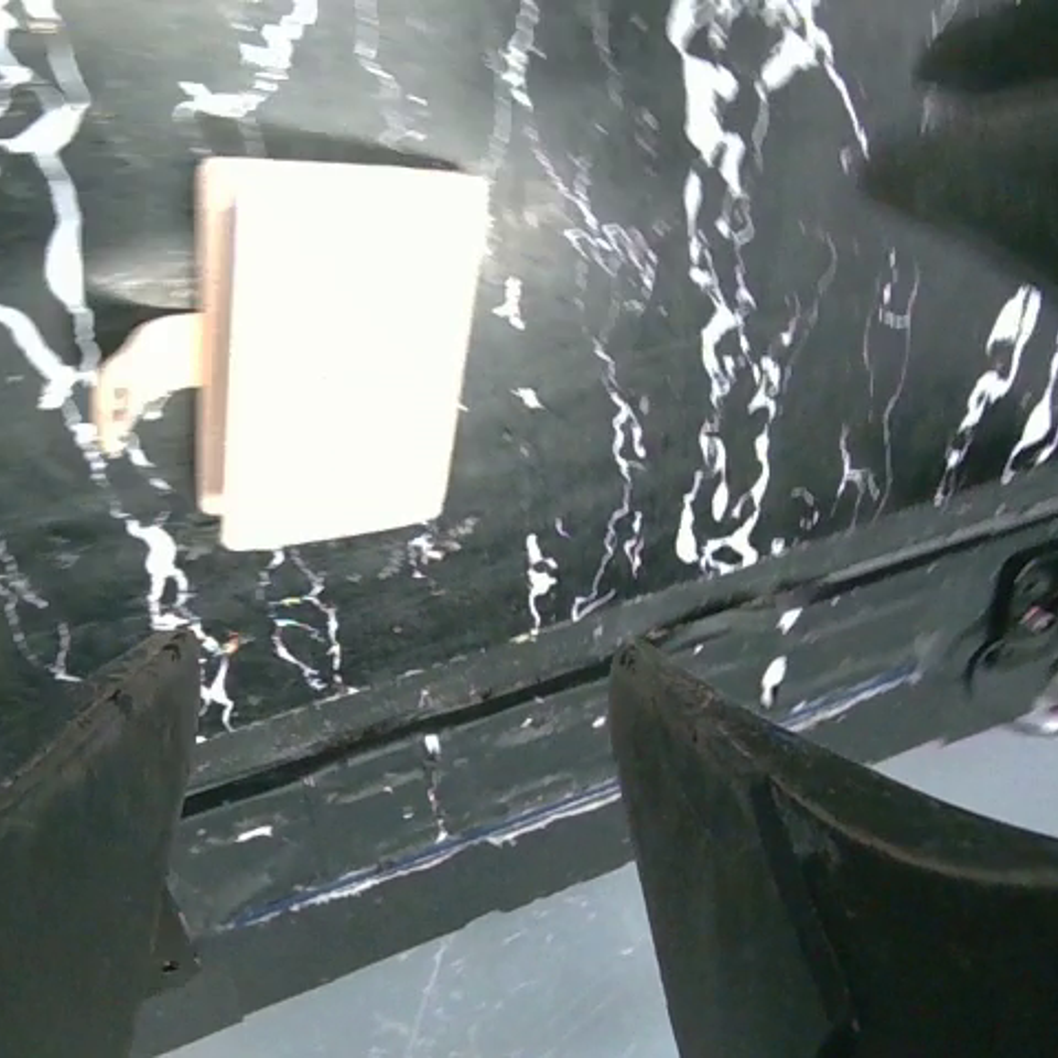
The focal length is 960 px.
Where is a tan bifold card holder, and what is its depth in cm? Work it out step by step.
Pixel: (325, 336)
Edges: (253, 548), (312, 164)
Apparent size = √((312 − 253)² + (548 − 164)²) = 389 px
Actual size ≈ 11.0 cm
Depth = focal length × actual size ÷ apparent size = 960 × 11.0 ÷ 389 = 27.1 cm
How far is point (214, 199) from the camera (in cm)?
24.9
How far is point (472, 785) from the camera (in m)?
0.403
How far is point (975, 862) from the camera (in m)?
0.062
